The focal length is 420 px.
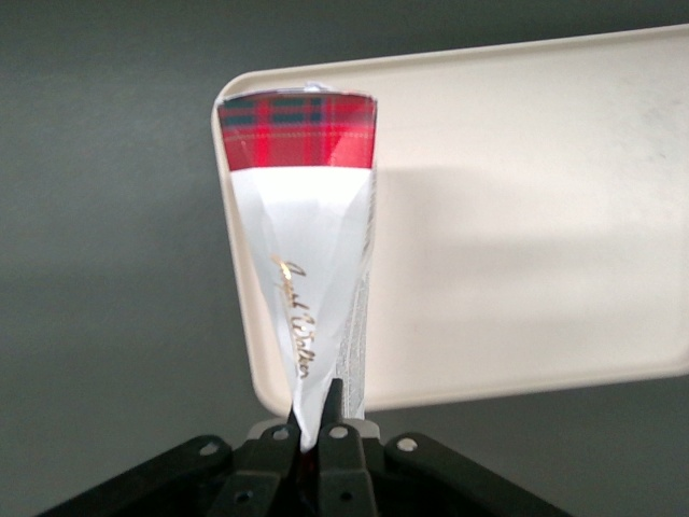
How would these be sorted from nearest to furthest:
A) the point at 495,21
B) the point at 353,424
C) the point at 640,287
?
the point at 353,424 < the point at 495,21 < the point at 640,287

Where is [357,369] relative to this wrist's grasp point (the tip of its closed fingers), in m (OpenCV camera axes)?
(0.017, -0.006, 0.020)

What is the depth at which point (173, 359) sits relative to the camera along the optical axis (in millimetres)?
336

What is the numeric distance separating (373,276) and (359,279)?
0.666 ft

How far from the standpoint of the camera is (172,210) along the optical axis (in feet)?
1.035

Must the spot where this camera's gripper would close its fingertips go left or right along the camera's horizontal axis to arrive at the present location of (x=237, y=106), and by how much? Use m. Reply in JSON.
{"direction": "left", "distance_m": 0.018}

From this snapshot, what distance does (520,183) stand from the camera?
0.318m

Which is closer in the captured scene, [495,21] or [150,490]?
[150,490]

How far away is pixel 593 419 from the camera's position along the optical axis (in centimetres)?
35.5

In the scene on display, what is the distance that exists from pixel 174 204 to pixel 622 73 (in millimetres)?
346

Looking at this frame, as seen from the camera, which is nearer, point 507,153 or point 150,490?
point 150,490

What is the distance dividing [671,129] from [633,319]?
0.489ft

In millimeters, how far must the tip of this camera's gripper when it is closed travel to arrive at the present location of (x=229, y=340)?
190

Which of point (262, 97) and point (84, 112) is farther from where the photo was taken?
point (84, 112)

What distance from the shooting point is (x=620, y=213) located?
32.4 centimetres

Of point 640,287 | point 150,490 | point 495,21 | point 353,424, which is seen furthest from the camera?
point 640,287

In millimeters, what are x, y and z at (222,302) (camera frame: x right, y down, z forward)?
(-99, 30, 329)

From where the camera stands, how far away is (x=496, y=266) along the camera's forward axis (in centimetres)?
32.9

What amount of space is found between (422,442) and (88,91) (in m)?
0.329

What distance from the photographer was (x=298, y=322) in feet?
0.389

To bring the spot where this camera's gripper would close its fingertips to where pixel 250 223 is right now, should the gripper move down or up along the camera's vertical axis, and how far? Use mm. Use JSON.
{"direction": "up", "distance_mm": 64}

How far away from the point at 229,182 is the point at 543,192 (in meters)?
0.239

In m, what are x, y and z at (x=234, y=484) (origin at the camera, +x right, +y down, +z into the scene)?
(-0.024, 0.047, 0.089)

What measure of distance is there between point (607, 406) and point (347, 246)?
1.137ft

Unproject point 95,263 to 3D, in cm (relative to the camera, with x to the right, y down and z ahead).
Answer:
(-19.5, -0.1, 32.1)

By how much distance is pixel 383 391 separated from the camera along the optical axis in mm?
343

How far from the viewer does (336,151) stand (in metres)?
0.113
